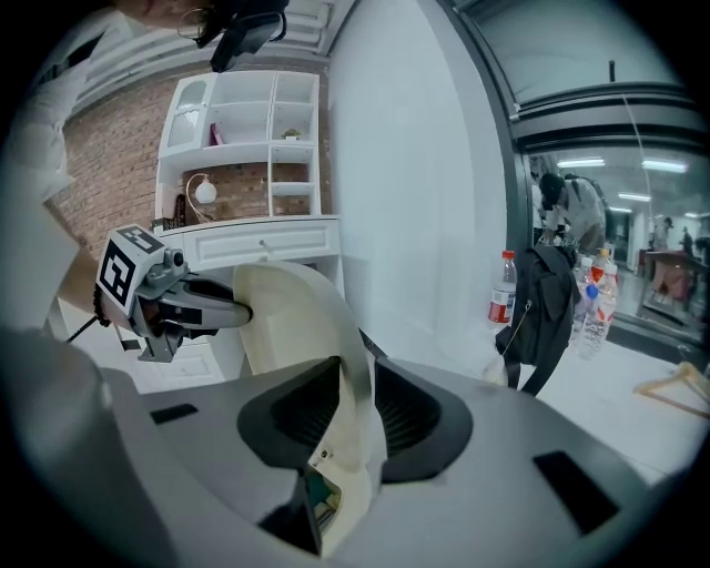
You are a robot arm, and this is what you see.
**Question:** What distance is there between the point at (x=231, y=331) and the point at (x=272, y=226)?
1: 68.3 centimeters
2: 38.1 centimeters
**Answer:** 1

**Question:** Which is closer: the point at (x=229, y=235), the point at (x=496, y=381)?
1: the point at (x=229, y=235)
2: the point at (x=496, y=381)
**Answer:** 2

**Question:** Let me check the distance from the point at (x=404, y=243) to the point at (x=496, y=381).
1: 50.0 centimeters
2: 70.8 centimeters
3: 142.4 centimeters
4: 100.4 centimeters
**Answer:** 1

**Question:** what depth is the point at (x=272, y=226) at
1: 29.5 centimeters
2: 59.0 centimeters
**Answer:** 2

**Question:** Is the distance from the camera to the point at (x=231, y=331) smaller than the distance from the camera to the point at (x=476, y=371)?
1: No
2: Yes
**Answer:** 1

